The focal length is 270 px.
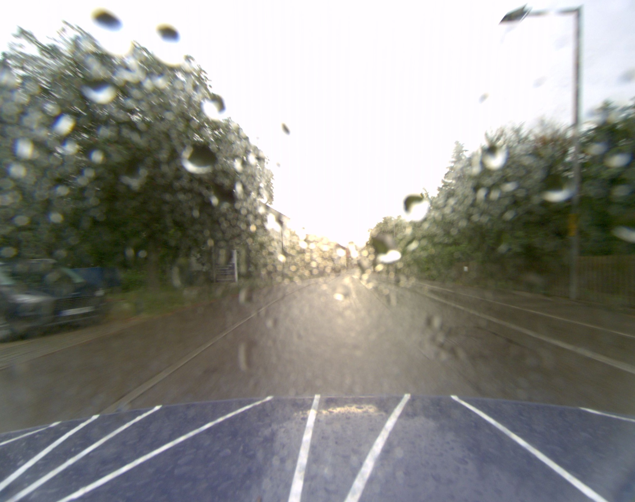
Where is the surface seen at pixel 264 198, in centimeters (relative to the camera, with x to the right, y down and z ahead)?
(-249, -245, 1261)

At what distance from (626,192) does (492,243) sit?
3213 millimetres

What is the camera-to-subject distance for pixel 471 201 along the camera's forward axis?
10.0 m

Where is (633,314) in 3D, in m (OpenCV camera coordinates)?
(7.15, 1.44, 5.95)

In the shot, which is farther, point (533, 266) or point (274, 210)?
point (274, 210)

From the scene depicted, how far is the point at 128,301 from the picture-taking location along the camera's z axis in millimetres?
8256

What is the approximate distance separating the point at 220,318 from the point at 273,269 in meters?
14.7

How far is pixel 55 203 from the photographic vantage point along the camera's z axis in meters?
9.18

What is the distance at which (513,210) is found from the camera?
817cm

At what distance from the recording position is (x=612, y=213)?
25.1ft

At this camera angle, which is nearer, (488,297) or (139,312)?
(139,312)

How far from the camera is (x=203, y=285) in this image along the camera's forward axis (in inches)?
609

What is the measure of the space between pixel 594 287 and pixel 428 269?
13.9 metres

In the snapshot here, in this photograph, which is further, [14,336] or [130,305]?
[130,305]

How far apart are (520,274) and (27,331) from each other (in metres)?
13.8

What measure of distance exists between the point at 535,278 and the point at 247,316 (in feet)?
31.1

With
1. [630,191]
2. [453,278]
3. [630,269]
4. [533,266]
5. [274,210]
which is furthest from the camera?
[274,210]

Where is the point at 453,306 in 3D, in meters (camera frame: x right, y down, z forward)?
(8.20, 3.36, 15.87)

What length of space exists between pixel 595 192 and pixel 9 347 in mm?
14202

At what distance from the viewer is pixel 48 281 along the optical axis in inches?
275

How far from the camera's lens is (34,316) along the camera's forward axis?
502cm

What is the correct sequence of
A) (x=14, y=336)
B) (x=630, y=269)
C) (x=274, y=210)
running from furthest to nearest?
(x=274, y=210) > (x=630, y=269) > (x=14, y=336)

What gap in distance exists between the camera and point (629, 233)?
6458 millimetres
